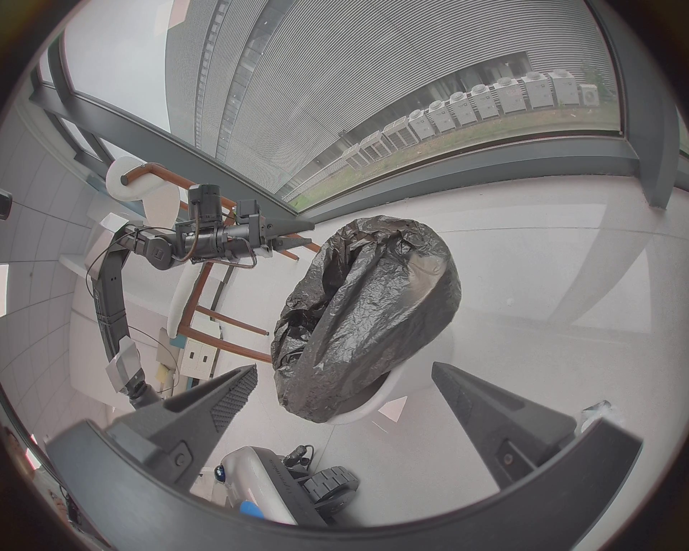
Measured from the camera, the surface at x=318, y=180 is seventy-nine centimetres away.
From the viewpoint of this photo, the surface at x=282, y=145 is sixty-two centimetres away.
The surface at x=506, y=223 has a depth from the camera of thirty-one centimetres.
The z-distance from the camera to the surface at x=415, y=215 is fifty-one centimetres.
Relative to the camera, the surface at x=183, y=284 sits at a depth of thirty-nine centimetres.
